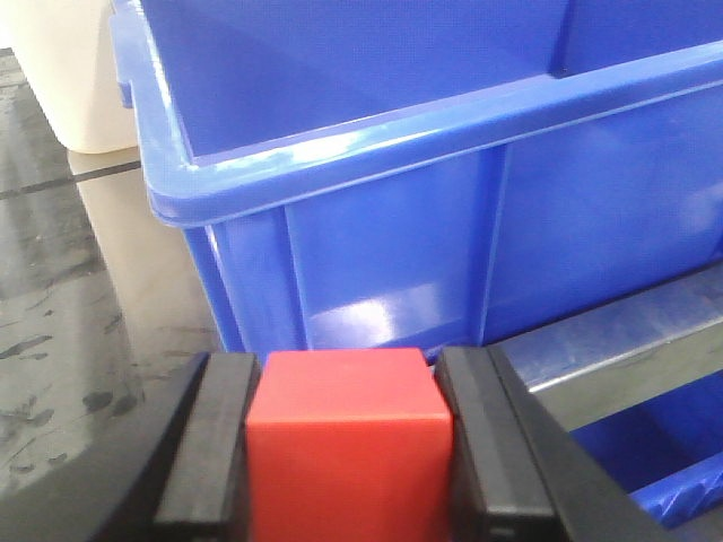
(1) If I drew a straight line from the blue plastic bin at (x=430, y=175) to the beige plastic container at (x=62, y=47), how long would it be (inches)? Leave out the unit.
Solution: 15.5
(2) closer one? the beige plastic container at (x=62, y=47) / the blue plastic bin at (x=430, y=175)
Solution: blue plastic bin
